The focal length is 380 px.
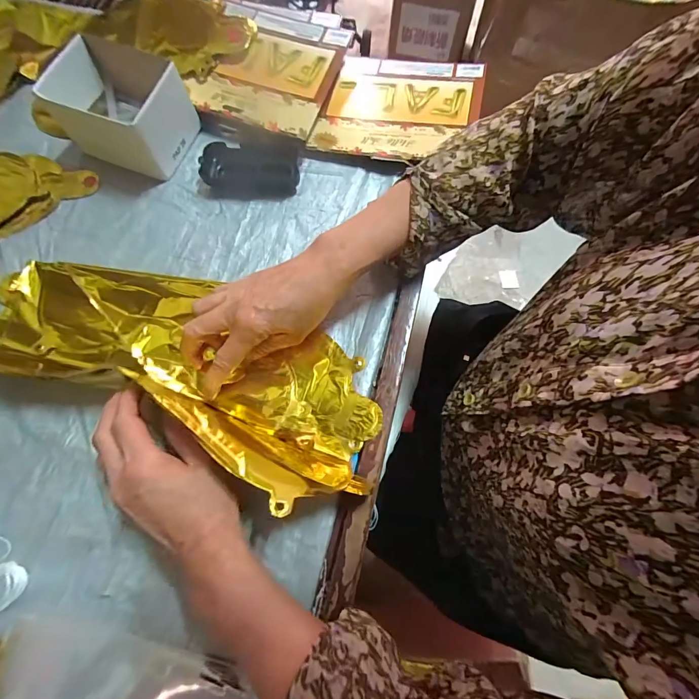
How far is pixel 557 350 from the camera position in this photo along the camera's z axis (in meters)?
0.254

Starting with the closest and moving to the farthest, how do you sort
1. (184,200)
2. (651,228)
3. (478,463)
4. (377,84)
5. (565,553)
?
(565,553) → (651,228) → (478,463) → (184,200) → (377,84)

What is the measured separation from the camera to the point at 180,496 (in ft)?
0.872

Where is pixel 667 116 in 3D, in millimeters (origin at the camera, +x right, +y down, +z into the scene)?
(195, -143, 230)

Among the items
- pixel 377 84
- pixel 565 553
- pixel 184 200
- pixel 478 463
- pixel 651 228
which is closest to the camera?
pixel 565 553

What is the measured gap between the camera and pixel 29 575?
1.011 feet

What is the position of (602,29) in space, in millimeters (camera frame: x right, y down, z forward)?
(650, -823, 965)

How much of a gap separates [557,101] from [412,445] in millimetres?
455

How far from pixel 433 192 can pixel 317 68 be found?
27.6cm

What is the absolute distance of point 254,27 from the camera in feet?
1.513

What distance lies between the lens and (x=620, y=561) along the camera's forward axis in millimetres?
178

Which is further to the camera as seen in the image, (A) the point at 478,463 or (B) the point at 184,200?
(B) the point at 184,200

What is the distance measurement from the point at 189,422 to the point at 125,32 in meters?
0.524

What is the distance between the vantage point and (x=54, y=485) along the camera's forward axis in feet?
1.104

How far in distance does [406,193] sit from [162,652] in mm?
415

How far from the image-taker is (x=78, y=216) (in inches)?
16.86

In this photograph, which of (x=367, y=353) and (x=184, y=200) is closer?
(x=367, y=353)

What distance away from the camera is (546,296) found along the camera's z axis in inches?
11.94

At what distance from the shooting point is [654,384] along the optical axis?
183 mm

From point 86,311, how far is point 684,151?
0.495 m

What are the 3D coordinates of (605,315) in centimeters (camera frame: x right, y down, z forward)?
(15.6, -2.1, 23.0)

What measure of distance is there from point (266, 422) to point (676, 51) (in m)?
0.385

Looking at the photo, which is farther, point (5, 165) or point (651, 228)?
point (5, 165)
